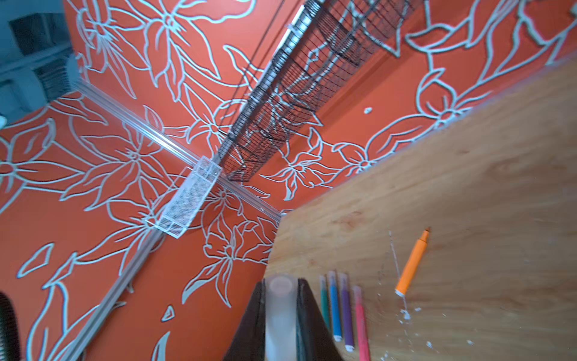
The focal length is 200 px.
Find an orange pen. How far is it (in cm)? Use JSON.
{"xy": [412, 264], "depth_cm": 35.4}
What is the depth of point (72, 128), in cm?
69.4
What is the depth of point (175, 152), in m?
0.852
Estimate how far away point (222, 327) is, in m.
0.702
